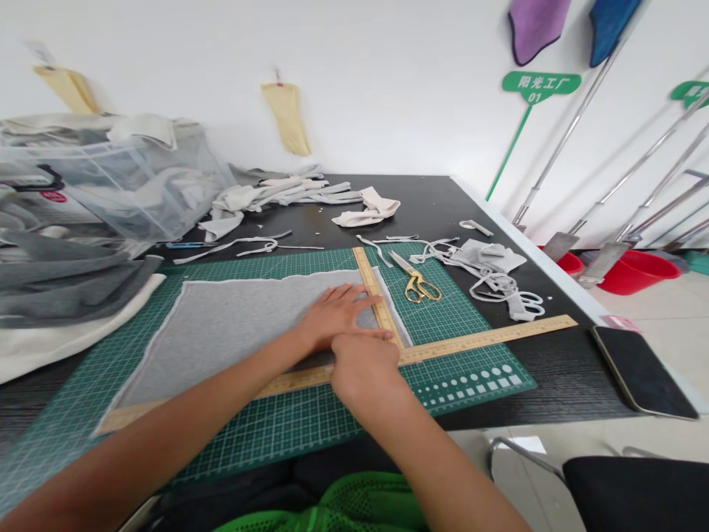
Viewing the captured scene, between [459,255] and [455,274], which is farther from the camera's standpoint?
[459,255]

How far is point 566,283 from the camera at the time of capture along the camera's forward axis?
0.44 meters

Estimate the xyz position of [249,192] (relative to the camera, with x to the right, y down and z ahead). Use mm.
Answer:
(-340, -322, 812)

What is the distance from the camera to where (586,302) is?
39.3cm

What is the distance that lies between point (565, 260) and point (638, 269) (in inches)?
18.02

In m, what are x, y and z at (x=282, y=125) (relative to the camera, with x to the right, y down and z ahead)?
(-0.294, -0.777, 0.998)

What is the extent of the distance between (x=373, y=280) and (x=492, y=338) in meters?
0.26

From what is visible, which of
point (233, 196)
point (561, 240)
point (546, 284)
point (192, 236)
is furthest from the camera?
point (561, 240)

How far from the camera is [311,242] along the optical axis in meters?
0.63

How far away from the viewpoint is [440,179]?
1.06 m

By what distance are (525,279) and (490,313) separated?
0.18 metres

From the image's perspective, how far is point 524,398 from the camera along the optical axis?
275mm

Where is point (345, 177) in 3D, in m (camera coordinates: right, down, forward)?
(-0.041, -0.602, 1.180)

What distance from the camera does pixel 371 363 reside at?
24.3 centimetres

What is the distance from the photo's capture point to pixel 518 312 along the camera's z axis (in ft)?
1.23

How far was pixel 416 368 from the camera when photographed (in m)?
0.32

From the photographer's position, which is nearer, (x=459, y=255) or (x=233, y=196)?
(x=459, y=255)

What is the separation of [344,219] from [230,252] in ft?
1.03

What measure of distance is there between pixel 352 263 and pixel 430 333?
27.1 cm

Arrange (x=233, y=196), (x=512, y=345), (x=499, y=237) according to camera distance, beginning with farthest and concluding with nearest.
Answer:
(x=233, y=196), (x=499, y=237), (x=512, y=345)

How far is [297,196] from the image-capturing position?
0.87 meters

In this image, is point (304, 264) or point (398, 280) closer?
point (398, 280)

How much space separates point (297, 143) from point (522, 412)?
4.314 ft
